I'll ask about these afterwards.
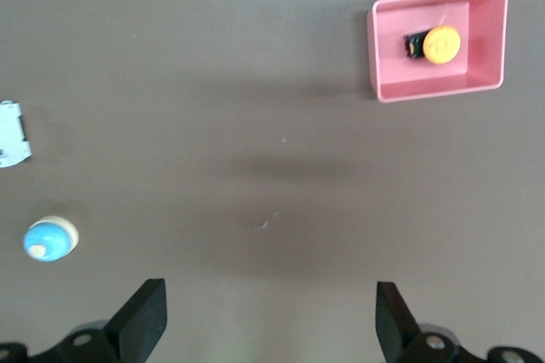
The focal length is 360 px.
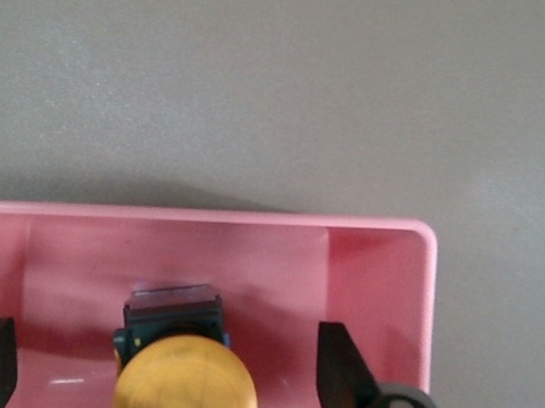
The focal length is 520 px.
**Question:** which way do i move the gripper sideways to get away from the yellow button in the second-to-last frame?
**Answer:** left

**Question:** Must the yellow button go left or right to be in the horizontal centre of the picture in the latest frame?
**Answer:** right

